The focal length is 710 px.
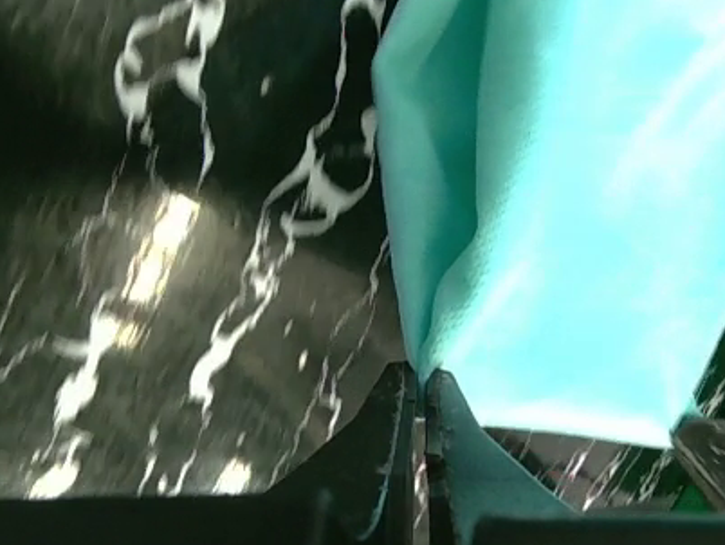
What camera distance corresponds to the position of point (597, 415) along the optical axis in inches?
9.93

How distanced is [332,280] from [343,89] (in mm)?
56

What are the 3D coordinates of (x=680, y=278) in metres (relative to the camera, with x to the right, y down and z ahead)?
(0.119, 0.002, 0.252)

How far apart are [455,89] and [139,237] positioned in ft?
0.27

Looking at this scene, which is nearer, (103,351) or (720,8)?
(103,351)

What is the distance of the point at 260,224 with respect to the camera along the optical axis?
17.8cm

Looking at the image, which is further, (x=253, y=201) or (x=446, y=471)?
(x=253, y=201)

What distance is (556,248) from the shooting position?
212mm

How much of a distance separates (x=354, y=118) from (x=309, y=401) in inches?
3.64

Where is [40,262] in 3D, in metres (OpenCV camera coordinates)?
(-0.065, -0.002, 0.149)

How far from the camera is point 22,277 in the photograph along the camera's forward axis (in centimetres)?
14.8

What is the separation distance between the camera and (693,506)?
603 mm

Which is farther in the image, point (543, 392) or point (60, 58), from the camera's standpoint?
point (543, 392)

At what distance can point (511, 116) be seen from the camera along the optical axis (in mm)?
168

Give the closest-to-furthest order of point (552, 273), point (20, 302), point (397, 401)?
point (397, 401), point (20, 302), point (552, 273)

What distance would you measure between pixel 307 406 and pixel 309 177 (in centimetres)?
8.0

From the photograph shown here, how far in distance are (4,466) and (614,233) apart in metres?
0.18

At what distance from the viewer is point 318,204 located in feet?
0.61

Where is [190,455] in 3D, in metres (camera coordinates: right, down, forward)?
(-0.048, 0.052, 0.203)

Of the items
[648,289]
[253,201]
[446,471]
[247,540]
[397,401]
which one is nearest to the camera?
[247,540]

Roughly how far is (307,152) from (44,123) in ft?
0.20

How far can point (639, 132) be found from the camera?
0.22 m

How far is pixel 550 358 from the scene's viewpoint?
224mm
